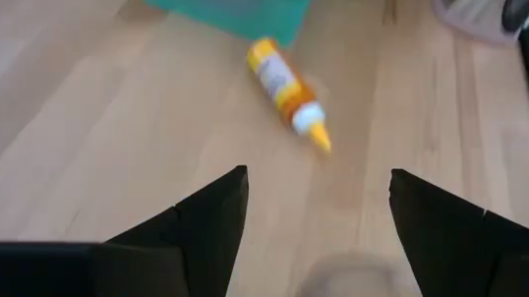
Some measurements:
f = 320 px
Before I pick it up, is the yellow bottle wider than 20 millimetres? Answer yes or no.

yes

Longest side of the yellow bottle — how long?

approx. 121 millimetres

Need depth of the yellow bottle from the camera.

approx. 282 millimetres

